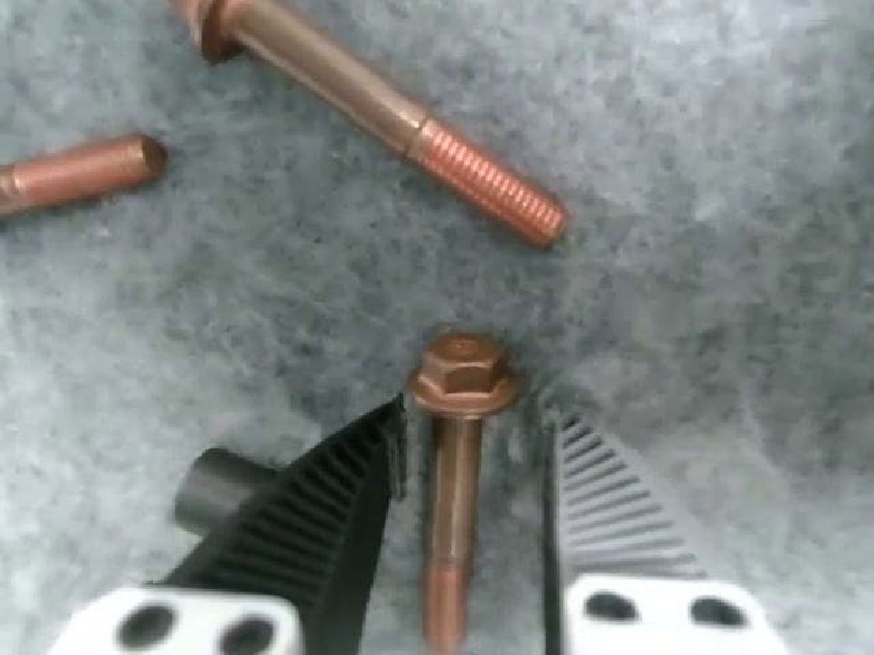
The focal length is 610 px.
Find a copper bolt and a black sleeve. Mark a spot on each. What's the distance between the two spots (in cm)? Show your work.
Copper bolt: at (458, 466), depth ~ 11.7 cm
Black sleeve: at (219, 483), depth ~ 12.8 cm
Difference in the image plane ~ 5.0 cm
Depth difference = 12.8 - 11.7 = 1.1 cm
Straight-line distance = sqrt(difference in the image plane**2 + depth difference**2) = sqrt(5.0**2 + 1.1**2) = 5.1 cm
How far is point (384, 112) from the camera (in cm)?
9.8
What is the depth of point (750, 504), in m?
0.114
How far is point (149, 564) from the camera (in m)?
0.145
